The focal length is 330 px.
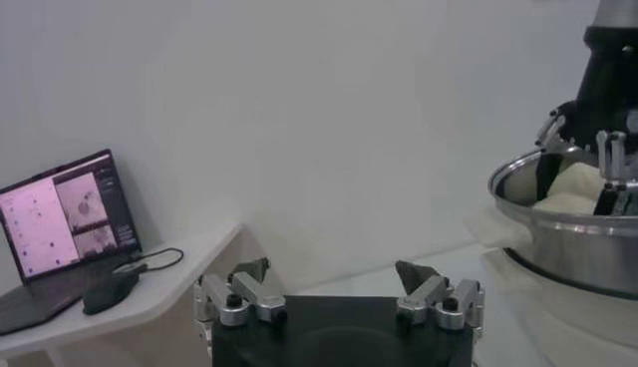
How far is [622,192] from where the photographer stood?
284mm

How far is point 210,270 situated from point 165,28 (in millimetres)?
551

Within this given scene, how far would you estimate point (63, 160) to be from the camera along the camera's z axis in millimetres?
777

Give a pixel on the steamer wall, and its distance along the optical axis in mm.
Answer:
[558, 234], 290 mm

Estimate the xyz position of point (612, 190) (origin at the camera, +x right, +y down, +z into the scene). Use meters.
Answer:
(0.263, 0.005, 0.292)

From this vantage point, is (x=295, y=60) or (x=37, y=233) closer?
(x=295, y=60)

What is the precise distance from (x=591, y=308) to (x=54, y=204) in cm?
99.1

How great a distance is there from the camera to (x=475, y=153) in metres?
0.671

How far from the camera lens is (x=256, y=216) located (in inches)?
29.72

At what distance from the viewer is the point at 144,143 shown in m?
0.745

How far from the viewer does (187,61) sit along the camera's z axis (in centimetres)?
69.3

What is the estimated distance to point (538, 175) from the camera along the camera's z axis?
406 mm

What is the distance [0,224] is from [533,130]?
4.065 feet

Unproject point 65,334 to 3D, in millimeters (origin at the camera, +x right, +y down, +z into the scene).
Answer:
(-357, 209, 454)

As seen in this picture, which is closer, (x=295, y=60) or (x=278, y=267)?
(x=295, y=60)

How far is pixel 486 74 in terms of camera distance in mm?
635

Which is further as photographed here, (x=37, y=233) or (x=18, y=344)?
(x=37, y=233)

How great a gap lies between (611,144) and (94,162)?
0.889m
